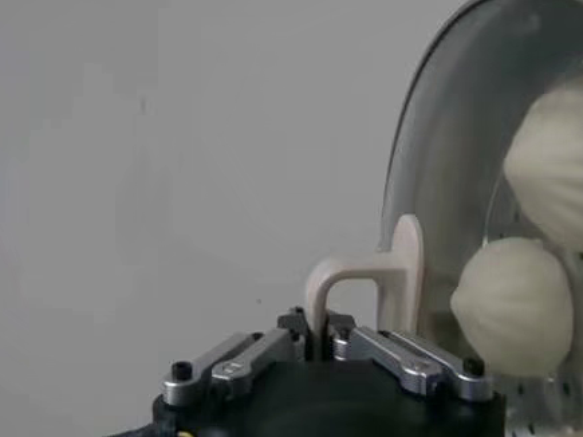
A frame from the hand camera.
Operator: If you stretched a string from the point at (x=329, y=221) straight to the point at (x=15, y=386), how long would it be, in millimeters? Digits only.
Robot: 437
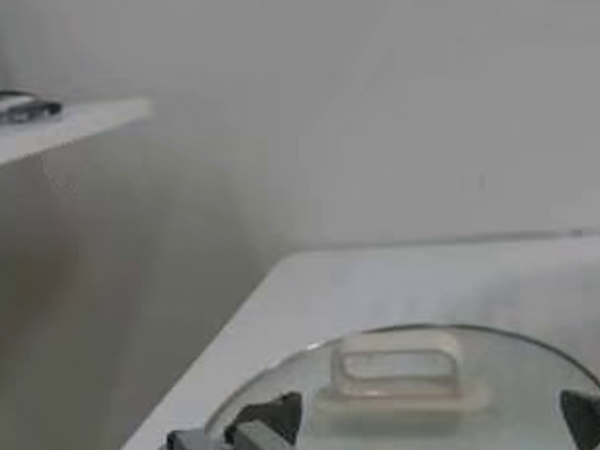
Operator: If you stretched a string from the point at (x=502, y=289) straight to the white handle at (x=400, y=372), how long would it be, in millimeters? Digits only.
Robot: 215
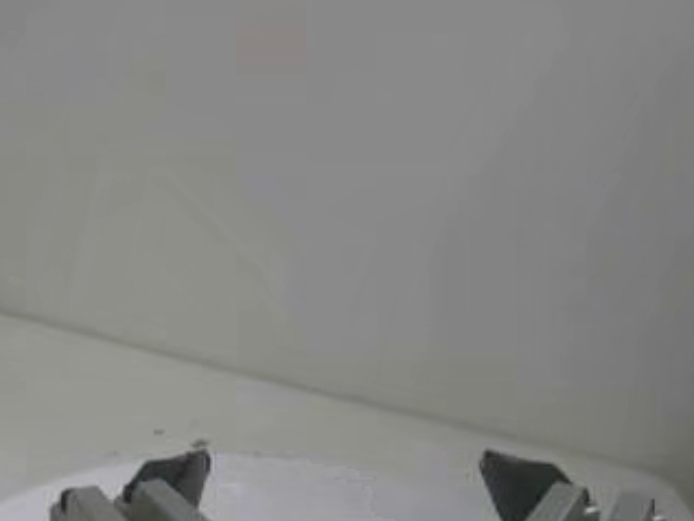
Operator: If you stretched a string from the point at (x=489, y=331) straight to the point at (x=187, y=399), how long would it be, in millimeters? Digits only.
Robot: 245
